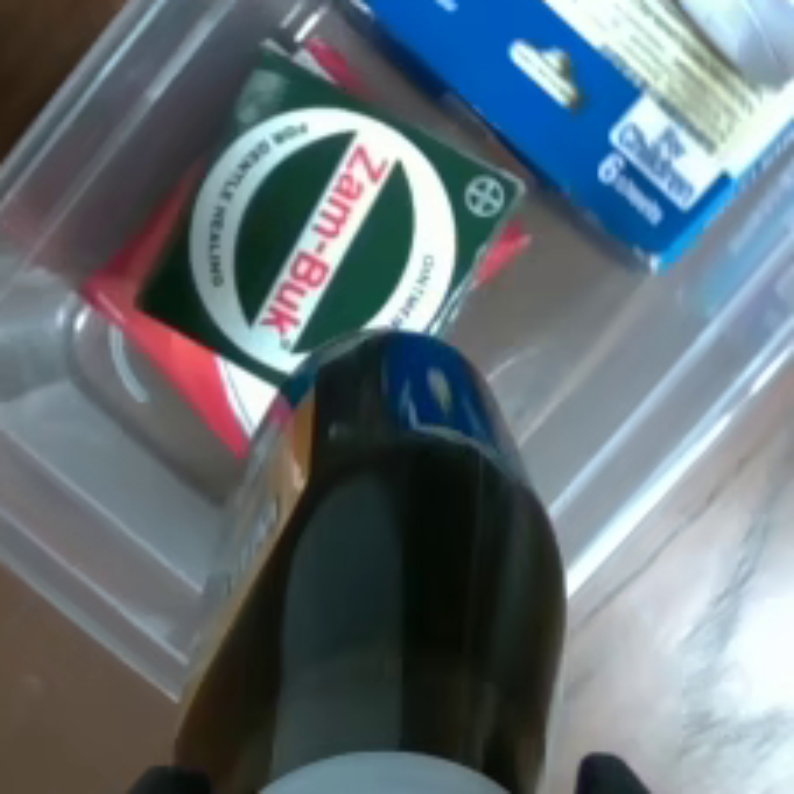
[INFO] width across the green Zam-Buk box: 59 mm
[INFO] distance from camera to the green Zam-Buk box: 238 mm
